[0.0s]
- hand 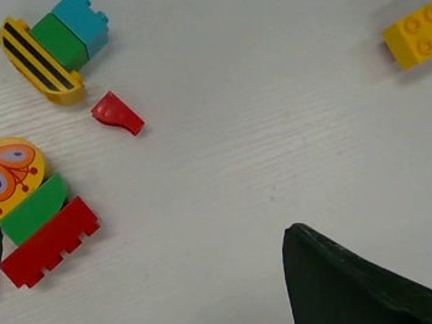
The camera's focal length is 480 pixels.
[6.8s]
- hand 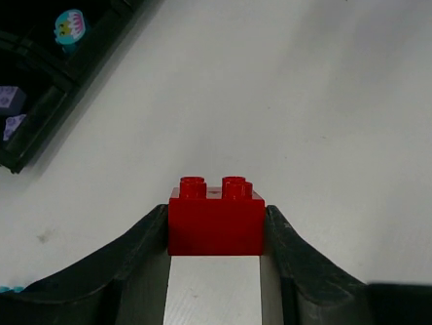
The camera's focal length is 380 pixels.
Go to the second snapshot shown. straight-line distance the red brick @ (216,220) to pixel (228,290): 23 cm
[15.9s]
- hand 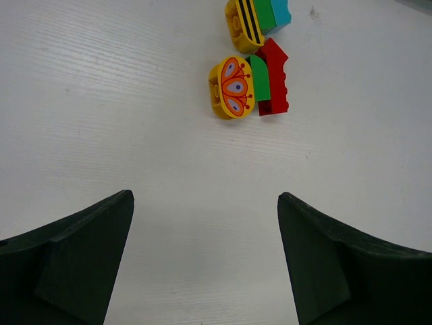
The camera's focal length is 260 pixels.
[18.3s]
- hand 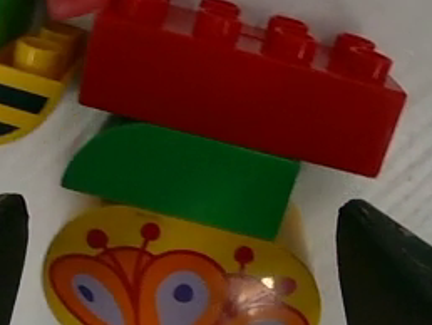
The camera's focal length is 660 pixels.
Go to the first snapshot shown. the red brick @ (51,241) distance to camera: 28 cm
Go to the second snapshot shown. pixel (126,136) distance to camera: 43 cm
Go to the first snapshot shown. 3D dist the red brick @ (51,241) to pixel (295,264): 18 cm
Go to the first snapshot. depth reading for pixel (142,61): 33 cm
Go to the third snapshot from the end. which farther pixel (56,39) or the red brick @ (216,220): pixel (56,39)
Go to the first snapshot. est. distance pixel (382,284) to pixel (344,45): 29 cm
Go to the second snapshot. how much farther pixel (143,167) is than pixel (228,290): 8 cm
